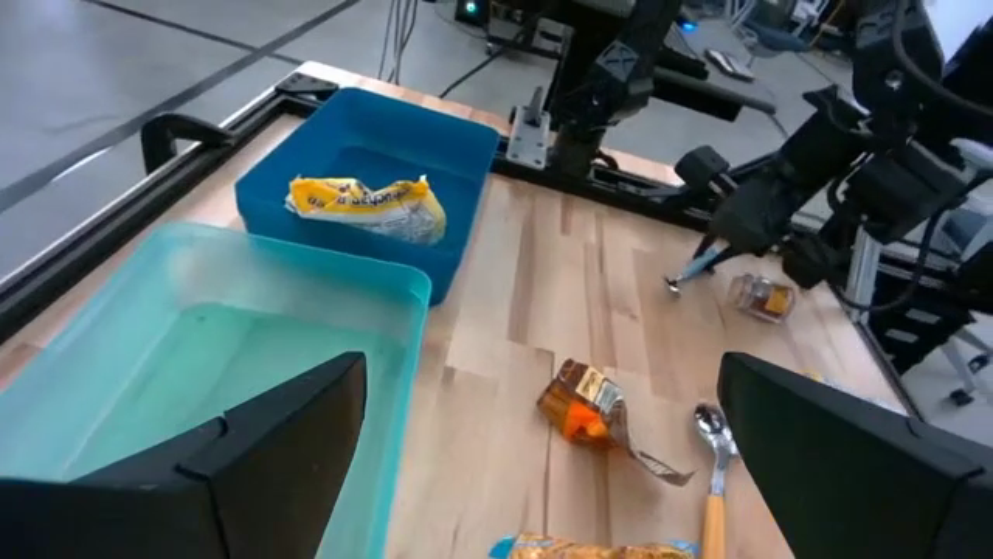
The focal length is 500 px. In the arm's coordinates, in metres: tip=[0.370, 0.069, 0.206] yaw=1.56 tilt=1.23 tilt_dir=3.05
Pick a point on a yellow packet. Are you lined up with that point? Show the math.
Yellow packet: pixel (397, 210)
Where the gripper would land if it went straight down: below the image
Offset right in the image: about -0.061 m
Offset up in the image: about 0.266 m
Image right, in the arm's axes = (cos(yaw), sin(yaw)) = (cos(1.56), sin(1.56)) = (0.011, 1.000)
Image up, in the arm's axes = (-sin(yaw), cos(yaw)) = (-1.000, 0.011)
Move = offset right * image right + offset up * image up = -0.061 * (0.011, 1.000) + 0.266 * (-1.000, 0.011) = (-0.267, -0.058) m
New position = tip + move = (0.370, 0.069) + (-0.267, -0.058) = (0.103, 0.011) m
Distance to move = sqrt((-0.267)^2 + (-0.058)^2) = 0.273 m
Lined up (within 0.02 m)? 0.273 >= 0.02, so no
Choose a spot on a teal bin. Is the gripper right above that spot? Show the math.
Teal bin: pixel (228, 308)
Where the gripper would land if it went straight down: below the image
Offset right in the image: about -0.171 m
Offset up in the image: about 0.205 m
Image right, in the arm's axes = (cos(yaw), sin(yaw)) = (cos(1.56), sin(1.56)) = (0.011, 1.000)
Image up, in the arm's axes = (-sin(yaw), cos(yaw)) = (-1.000, 0.011)
Move = offset right * image right + offset up * image up = -0.171 * (0.011, 1.000) + 0.205 * (-1.000, 0.011) = (-0.207, -0.169) m
New position = tip + move = (0.370, 0.069) + (-0.207, -0.169) = (0.163, -0.100) m
Distance to move = sqrt((-0.207)^2 + (-0.169)^2) = 0.267 m
Lined up (within 0.02 m)? 0.267 >= 0.02, so no
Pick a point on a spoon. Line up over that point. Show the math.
Spoon: pixel (708, 416)
Where the gripper would land if it went straight down: below the image
Offset right in the image: about 0.216 m
Offset up in the image: about 0.175 m
Image right, in the arm's axes = (cos(yaw), sin(yaw)) = (cos(1.56), sin(1.56)) = (0.011, 1.000)
Image up, in the arm's axes = (-sin(yaw), cos(yaw)) = (-1.000, 0.011)
Move = offset right * image right + offset up * image up = 0.216 * (0.011, 1.000) + 0.175 * (-1.000, 0.011) = (-0.173, 0.218) m
New position = tip + move = (0.370, 0.069) + (-0.173, 0.218) = (0.197, 0.287) m
Distance to move = sqrt((-0.173)^2 + 0.218^2) = 0.278 m
Lined up to begin with (within 0.02 m)? 0.278 >= 0.02, so no
